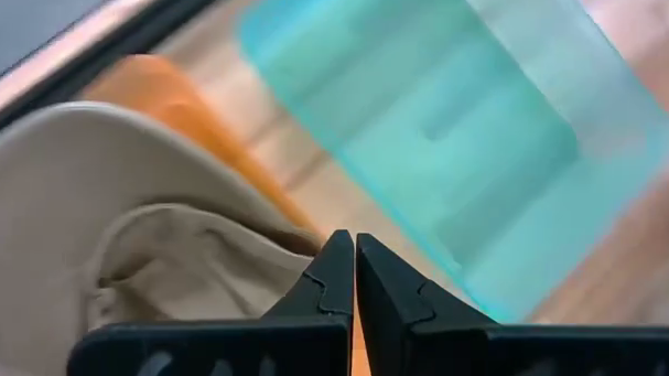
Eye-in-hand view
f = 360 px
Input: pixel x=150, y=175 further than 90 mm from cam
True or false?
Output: True
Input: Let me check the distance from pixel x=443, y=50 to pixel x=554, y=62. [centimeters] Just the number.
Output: 10.4
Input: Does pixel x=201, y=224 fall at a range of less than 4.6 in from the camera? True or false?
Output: False
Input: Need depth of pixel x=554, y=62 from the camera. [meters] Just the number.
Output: 0.310
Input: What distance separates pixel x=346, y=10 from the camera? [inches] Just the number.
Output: 11.1
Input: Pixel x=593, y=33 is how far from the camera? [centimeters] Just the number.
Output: 31.6
